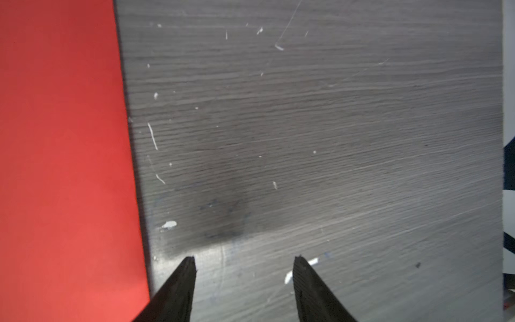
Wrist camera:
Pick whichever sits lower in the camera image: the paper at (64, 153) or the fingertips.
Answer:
The fingertips.
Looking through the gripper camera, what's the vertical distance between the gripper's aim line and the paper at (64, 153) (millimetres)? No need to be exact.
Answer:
Up: 46 mm.
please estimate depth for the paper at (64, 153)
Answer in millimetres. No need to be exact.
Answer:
Around 105 mm.
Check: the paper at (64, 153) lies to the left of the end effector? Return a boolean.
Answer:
True
